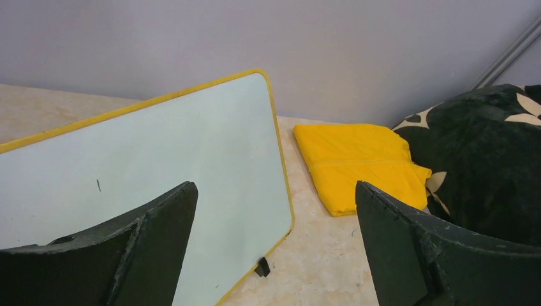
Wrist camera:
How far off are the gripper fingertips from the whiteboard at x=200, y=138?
I estimate 18.5 cm.
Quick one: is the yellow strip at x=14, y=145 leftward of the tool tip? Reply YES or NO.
YES.
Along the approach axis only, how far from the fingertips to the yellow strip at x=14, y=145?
4.9 cm from the fingertips.
